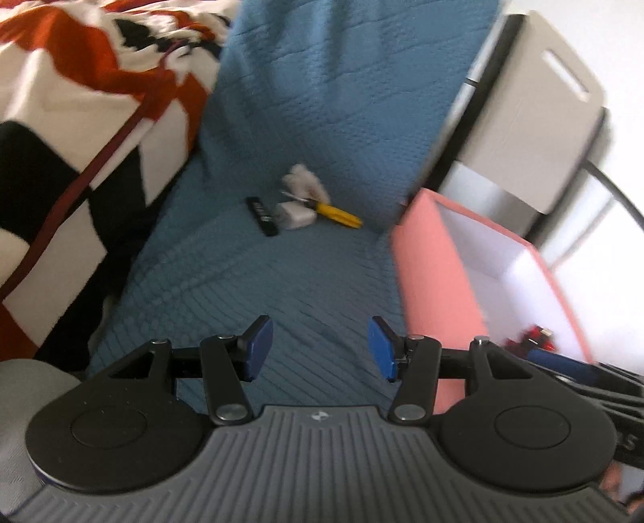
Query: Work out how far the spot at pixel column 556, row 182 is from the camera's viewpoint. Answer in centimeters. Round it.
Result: 48 cm from the camera.
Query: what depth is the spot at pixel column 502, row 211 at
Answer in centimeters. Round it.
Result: 76 cm, roughly.
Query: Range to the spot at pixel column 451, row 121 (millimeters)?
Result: Somewhere near 428 mm.
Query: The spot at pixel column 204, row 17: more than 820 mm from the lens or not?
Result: no
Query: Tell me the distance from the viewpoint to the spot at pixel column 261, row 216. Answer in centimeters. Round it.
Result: It's 46 cm away.
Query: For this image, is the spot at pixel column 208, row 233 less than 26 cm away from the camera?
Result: no
